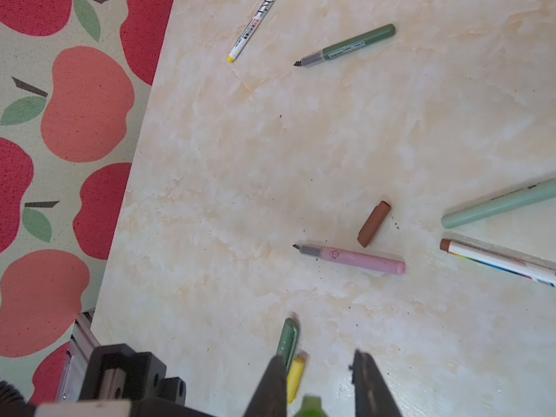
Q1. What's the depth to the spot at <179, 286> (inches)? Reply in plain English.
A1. The spot at <179, 286> sits 19.4 in from the camera.

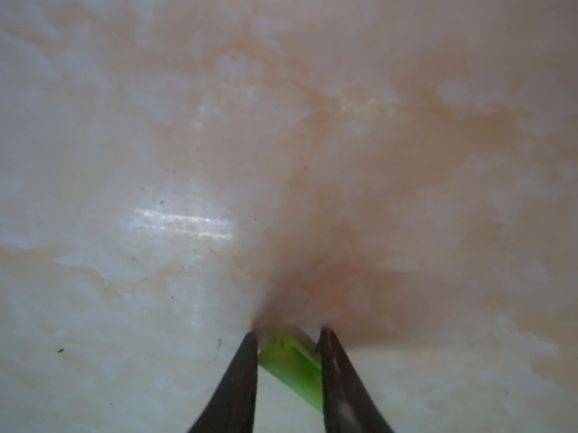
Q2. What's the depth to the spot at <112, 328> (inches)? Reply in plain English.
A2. The spot at <112, 328> sits 4.0 in from the camera.

